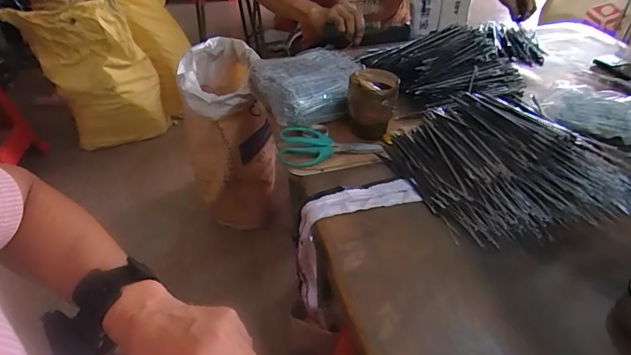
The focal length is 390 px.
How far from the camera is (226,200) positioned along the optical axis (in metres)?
1.353

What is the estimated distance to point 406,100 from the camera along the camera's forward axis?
845mm

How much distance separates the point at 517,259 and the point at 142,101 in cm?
165.6

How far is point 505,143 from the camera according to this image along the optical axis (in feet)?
1.913

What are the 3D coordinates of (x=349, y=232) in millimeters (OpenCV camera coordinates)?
(48, 78, 556)

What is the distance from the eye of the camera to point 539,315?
0.462 meters

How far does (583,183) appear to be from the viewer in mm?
545

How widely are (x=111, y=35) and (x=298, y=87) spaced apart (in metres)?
1.123

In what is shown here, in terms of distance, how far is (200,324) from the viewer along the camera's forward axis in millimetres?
295

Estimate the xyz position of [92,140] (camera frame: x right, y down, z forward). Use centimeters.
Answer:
(-103.7, -17.4, 177.6)

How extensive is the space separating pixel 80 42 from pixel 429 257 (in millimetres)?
1545

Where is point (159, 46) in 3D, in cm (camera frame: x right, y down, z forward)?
(-71.1, -59.6, 174.9)

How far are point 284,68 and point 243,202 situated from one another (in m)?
0.655

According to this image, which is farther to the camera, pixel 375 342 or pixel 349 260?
pixel 349 260

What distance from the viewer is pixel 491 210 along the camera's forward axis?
534 millimetres

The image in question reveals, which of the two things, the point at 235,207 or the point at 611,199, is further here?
the point at 235,207

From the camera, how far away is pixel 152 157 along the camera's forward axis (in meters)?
1.820

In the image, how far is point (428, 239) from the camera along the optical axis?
543 millimetres

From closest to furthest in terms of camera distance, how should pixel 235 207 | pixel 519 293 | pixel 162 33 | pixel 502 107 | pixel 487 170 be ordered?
pixel 519 293
pixel 487 170
pixel 502 107
pixel 235 207
pixel 162 33

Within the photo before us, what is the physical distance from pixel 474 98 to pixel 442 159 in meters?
0.118

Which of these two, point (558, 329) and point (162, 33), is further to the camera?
point (162, 33)

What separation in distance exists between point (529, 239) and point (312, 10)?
25.93 inches

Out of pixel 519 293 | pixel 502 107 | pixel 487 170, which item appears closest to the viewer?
pixel 519 293
